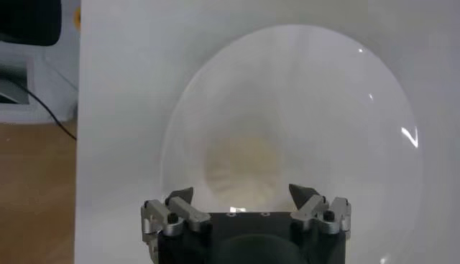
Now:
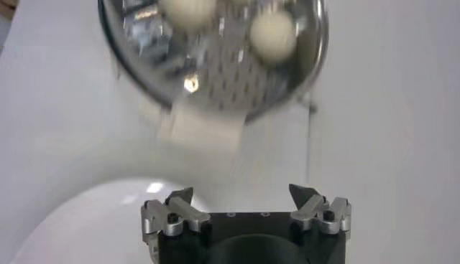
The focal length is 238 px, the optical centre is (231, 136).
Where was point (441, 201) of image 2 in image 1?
out of view
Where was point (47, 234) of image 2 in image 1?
[197, 107]
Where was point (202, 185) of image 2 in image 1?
[370, 48]
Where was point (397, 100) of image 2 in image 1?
out of view
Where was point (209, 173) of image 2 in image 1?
[378, 31]
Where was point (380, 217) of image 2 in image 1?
out of view
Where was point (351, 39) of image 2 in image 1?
out of view
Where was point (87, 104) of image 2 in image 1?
out of view
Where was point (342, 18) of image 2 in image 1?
out of view
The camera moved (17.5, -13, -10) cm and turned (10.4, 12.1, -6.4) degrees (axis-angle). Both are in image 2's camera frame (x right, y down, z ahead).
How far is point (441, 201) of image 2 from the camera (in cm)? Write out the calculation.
Match in image 1: out of view, so can't triangulate
Depth by eye ≈ 32.5 cm
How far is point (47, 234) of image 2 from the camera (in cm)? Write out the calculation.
Match in image 1: (197, 107)
Lens distortion: small
Corrected for the turn = (197, 107) rotated by (-10.4, -12.1, 6.4) degrees = (145, 143)
Disparity in x = 145 − 47 = 98 px
Pixels from centre = 145 − 231 = -86 px
Depth = (focal length × move right − pixels from centre × move ahead) ÷ disparity = (238 × 17.5 − (-86) × (-10)) ÷ 98 = (4165 − 860) ÷ 98 = 3305 ÷ 98 = 33.7 cm
